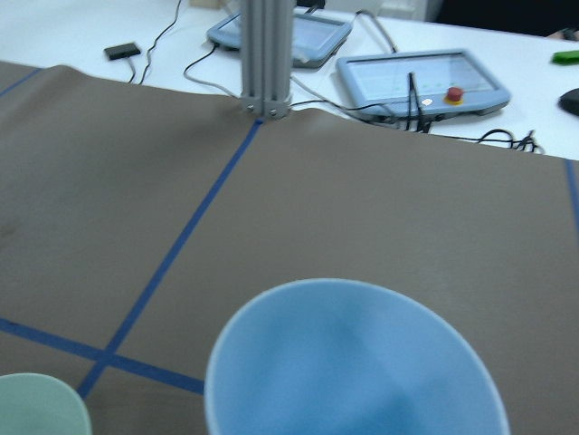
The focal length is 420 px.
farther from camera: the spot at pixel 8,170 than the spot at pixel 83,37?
No
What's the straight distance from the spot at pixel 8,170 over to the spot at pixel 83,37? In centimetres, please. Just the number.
68.5
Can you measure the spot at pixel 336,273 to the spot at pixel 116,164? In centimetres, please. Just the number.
30.3
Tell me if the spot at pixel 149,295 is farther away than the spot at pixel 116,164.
No
